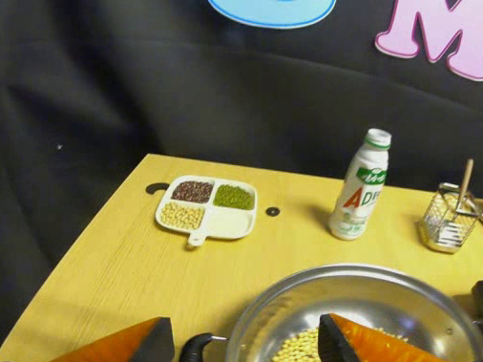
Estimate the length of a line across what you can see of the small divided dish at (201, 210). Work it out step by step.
Actual span: about 15.8 cm
Edge pixels: (158, 204), (254, 220)
Span in the image = sqrt((254 - 158)^2 + (220 - 204)^2) = 97 px
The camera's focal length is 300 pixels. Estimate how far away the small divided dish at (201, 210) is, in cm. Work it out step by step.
Depth = focal length * actual span / span in the image = 300 * 15.8 / 97 = 48.9 cm
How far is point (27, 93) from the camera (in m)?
0.546
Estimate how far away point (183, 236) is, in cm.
43.7
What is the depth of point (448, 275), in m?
0.404
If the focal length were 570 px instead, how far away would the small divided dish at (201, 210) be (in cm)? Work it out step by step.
Depth = focal length * actual span / span in the image = 570 * 15.8 / 97 = 92.8 cm
